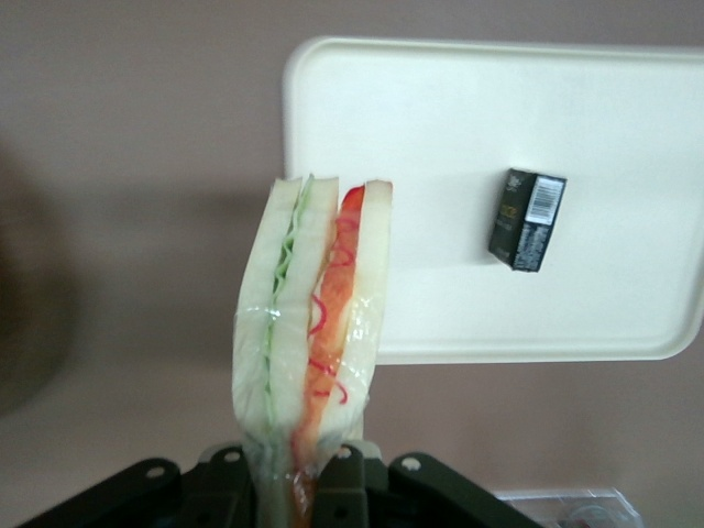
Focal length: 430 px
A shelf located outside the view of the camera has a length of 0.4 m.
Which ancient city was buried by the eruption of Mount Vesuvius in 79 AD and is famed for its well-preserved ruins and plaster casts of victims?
The city was Pompeii.
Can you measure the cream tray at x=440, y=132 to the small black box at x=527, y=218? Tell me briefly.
I get 0.098 m.
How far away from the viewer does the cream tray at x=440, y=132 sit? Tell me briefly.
It's roughly 0.342 m from the lens.
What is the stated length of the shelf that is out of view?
0.4 m
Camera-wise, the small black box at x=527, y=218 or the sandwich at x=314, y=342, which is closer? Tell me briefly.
Going with the sandwich.
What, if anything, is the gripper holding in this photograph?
The gripper is holding a sandwich in clear plastic wrapping.
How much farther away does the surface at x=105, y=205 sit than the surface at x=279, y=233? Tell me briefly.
About 0.196 m further away.
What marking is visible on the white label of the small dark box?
A barcode is printed on the white label.
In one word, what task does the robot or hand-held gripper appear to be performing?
Transferring
